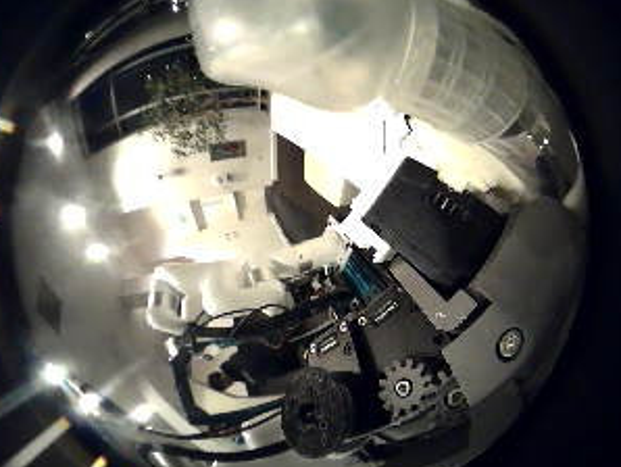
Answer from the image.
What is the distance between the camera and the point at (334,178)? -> 107.9 centimeters.
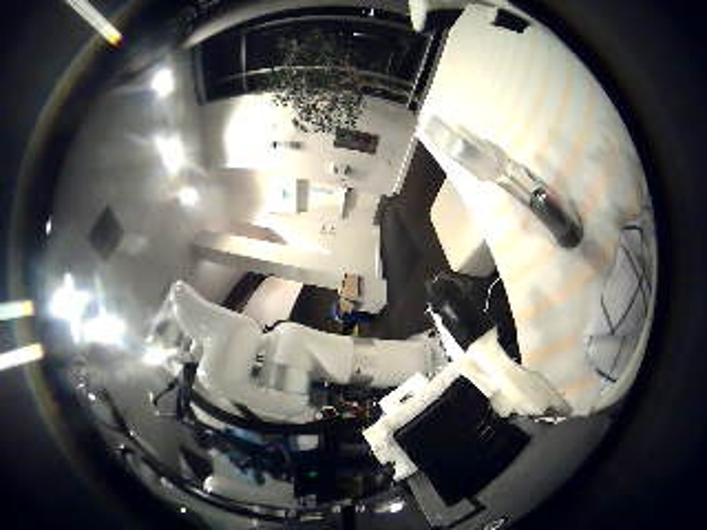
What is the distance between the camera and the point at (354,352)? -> 28.1 centimeters.
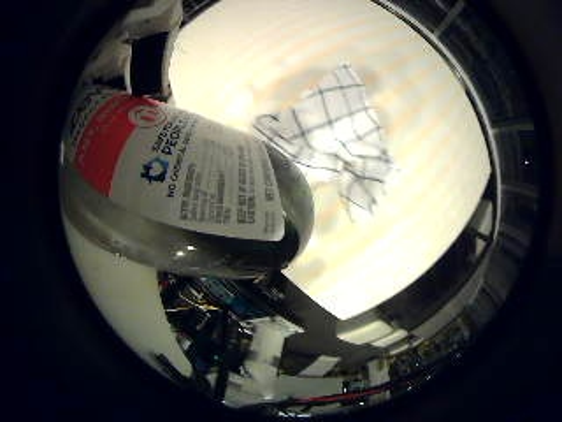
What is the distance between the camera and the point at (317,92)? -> 21.1 centimeters.
